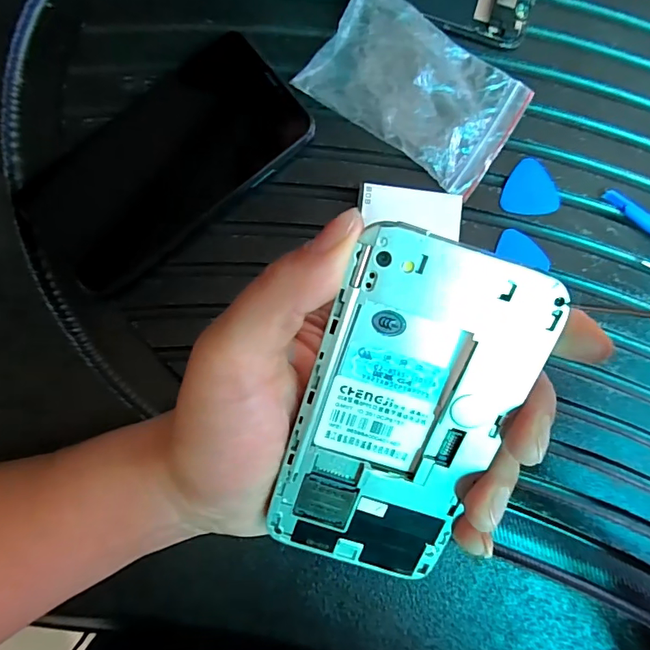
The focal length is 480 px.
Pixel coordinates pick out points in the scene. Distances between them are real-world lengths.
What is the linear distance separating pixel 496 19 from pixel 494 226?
11.3 centimetres

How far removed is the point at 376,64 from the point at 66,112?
0.162 m

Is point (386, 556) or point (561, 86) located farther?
point (561, 86)

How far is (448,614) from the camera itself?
23.6 centimetres

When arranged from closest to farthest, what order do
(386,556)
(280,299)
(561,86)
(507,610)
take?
(280,299)
(386,556)
(507,610)
(561,86)

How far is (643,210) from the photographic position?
25.0 cm

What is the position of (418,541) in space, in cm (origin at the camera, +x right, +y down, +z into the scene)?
(3.3, 7.5, 16.4)

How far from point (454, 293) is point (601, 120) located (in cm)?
20.3

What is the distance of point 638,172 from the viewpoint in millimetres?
256

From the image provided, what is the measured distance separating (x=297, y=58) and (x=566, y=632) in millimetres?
326

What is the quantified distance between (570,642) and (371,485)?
170 millimetres

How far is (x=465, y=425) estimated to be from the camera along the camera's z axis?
143 mm

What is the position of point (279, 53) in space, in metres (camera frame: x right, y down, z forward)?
(-0.022, -0.143, 0.259)

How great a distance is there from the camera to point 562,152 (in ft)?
0.840

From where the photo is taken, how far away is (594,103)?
259 mm

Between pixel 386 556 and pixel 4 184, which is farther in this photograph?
pixel 4 184

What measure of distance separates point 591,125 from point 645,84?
0.040 meters

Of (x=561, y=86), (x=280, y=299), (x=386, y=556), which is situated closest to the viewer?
(x=280, y=299)

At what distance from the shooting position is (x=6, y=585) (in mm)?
178

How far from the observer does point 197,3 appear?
262 mm

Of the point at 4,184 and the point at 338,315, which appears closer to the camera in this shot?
the point at 338,315

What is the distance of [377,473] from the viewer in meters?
0.155

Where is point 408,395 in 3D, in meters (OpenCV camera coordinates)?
(0.027, 0.022, 0.148)
